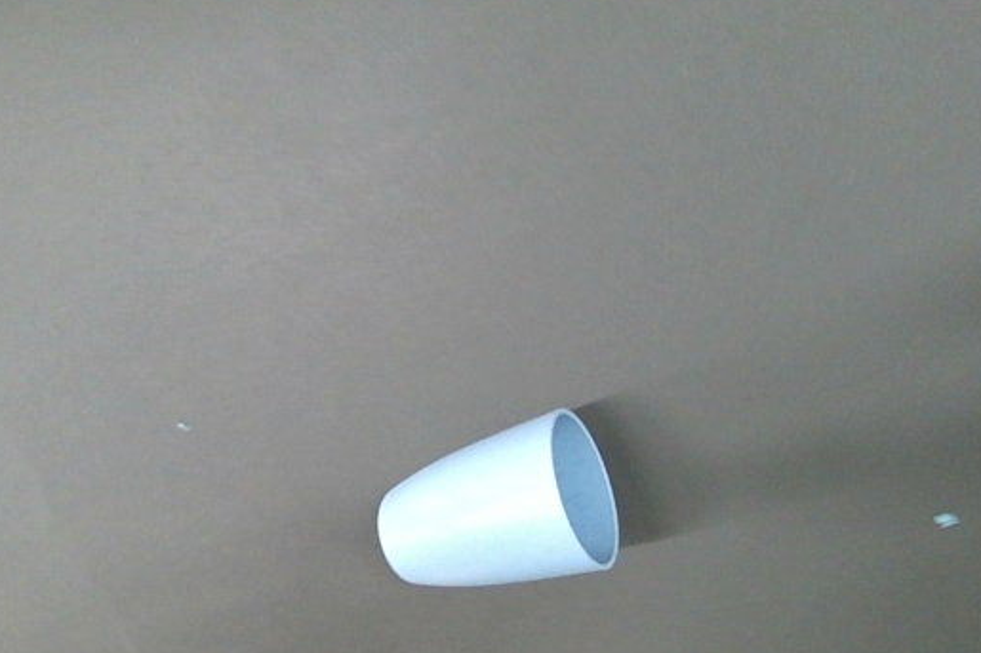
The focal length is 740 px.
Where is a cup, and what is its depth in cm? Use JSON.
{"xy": [515, 509], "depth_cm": 32.7}
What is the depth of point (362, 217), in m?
0.384
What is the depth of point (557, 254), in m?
0.359
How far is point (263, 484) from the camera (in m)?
0.455
